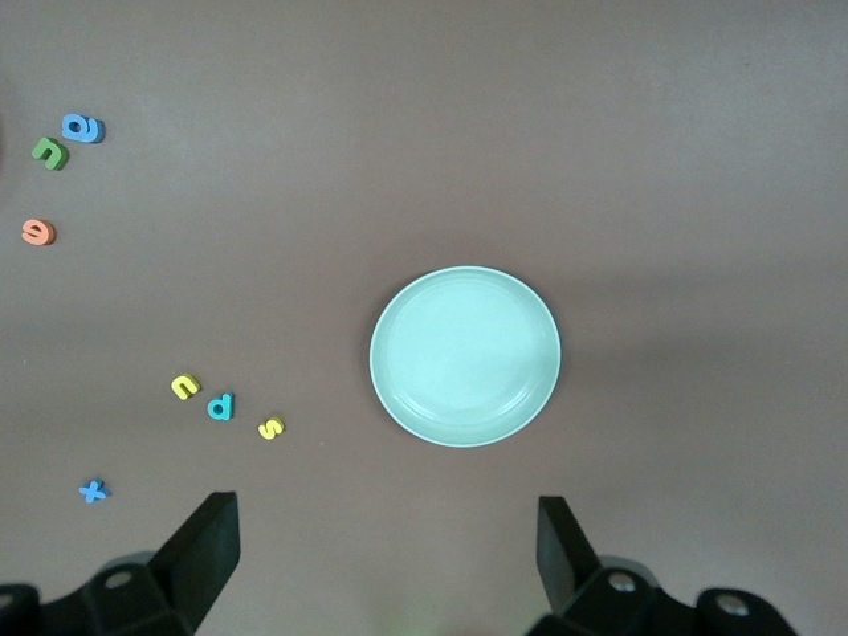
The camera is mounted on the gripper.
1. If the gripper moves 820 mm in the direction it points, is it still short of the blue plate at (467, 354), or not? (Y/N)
N.
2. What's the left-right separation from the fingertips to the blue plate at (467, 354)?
From here, 58 mm right.
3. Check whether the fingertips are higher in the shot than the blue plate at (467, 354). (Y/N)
N.
